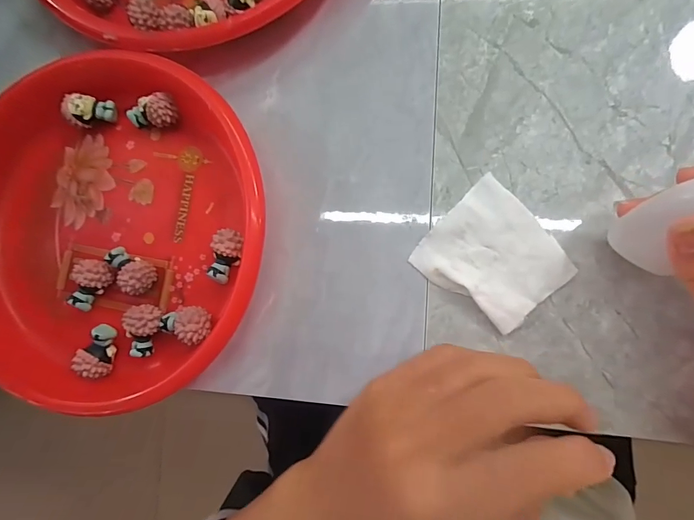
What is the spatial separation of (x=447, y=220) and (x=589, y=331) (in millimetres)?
90

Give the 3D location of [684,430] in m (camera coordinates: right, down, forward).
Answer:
(0.160, 0.081, 0.189)

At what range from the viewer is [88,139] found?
0.251 meters

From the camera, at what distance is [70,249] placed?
0.801 ft

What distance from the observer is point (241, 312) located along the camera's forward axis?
20.1 centimetres

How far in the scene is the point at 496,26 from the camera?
0.713ft

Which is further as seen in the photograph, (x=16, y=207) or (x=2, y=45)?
(x=2, y=45)

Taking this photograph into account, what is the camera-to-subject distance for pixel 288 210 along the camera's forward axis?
22.7cm

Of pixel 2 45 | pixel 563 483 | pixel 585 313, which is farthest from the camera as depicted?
pixel 2 45

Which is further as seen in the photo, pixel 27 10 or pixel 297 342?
pixel 27 10

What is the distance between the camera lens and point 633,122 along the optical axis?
20.3 centimetres

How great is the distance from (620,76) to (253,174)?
197 millimetres

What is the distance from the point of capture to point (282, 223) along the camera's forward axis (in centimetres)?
22.8

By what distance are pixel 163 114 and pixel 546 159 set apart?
21.3 centimetres

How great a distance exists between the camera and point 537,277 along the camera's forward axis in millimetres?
204

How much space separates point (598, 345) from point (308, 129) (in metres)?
0.193

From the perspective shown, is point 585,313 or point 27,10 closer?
point 585,313

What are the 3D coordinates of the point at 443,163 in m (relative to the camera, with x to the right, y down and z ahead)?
(0.053, -0.053, 0.218)

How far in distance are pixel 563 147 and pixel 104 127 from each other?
0.880 feet

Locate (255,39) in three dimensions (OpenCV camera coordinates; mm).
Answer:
(-55, -132, 237)

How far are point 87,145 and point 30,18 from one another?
0.420 ft

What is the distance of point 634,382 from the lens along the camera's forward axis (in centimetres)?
19.5

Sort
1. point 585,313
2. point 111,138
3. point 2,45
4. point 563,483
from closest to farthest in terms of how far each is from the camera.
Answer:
1. point 563,483
2. point 585,313
3. point 111,138
4. point 2,45
